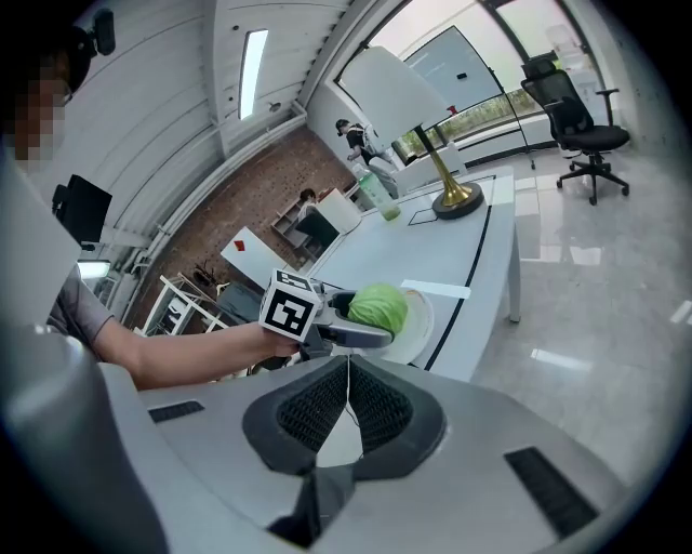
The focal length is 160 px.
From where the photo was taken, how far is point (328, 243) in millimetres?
2371

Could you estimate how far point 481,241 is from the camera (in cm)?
23.4

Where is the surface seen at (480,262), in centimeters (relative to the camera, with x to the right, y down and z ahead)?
(20.8, -2.2, 21.5)

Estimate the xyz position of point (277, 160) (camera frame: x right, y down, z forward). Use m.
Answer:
(-1.387, -2.268, 2.659)

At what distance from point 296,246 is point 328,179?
5.448 feet

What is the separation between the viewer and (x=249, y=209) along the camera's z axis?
254.2 centimetres

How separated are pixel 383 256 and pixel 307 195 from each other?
225.8 cm

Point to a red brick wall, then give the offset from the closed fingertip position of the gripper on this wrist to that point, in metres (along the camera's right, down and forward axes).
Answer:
(255, 199), offset (-1.670, -1.447, 2.468)

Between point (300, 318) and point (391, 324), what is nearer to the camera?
point (300, 318)

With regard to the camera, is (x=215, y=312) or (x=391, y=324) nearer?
(x=391, y=324)

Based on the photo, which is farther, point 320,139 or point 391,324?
point 320,139

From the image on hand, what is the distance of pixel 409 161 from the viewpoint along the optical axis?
2.530m

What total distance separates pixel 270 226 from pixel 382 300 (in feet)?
10.103

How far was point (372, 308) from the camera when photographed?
22.9 centimetres

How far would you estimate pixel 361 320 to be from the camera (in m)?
0.230

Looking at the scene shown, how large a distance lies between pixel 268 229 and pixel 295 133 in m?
2.221

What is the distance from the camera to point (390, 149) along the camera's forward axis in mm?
2608

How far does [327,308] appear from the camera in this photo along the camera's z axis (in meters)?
0.241
